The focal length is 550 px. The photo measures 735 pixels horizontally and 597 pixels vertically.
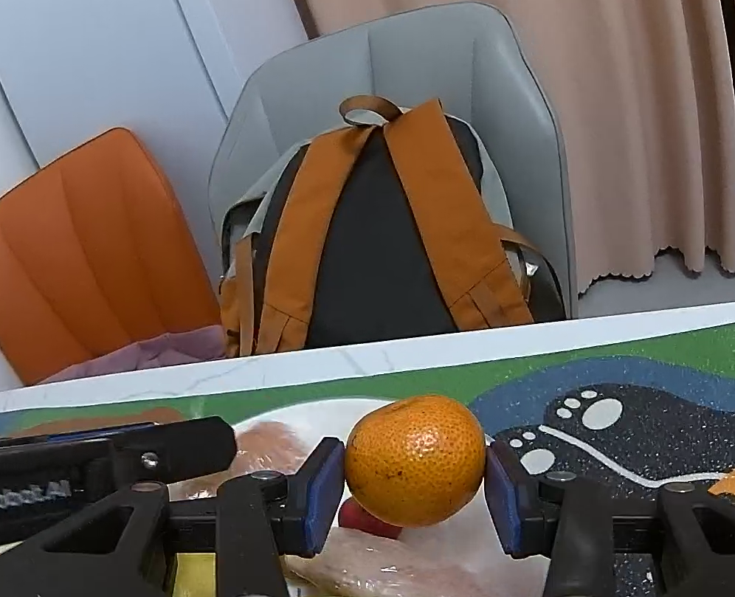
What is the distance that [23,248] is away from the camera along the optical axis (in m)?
0.916

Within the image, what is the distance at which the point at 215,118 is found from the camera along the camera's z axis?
91.1 centimetres

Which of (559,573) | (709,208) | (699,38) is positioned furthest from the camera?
(709,208)

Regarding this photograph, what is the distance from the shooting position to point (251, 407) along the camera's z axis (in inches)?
13.00

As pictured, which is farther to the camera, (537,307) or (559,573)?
(537,307)

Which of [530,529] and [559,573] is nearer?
[559,573]

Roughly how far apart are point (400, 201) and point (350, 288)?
10.1 cm

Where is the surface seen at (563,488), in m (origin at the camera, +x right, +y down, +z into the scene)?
(0.035, 0.035, 0.091)

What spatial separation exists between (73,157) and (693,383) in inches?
41.79

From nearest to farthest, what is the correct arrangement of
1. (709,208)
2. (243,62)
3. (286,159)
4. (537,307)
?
(537,307) < (286,159) < (243,62) < (709,208)

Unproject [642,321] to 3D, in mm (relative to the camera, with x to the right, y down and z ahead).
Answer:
(147, 12, 270)

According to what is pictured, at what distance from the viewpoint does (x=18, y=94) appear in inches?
36.59

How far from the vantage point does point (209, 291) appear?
94.1cm

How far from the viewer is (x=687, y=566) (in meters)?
0.058

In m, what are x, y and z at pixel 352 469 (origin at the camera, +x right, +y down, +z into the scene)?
(-0.004, 0.042, 0.130)

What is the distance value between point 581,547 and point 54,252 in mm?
1081

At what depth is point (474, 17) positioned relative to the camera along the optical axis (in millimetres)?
566

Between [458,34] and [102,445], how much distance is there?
0.592 meters

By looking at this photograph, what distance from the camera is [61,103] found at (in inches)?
36.59

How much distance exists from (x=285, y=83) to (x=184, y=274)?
1.287 feet

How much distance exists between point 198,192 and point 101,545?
0.973m

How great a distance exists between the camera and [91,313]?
0.977m

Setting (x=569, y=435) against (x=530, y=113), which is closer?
(x=569, y=435)
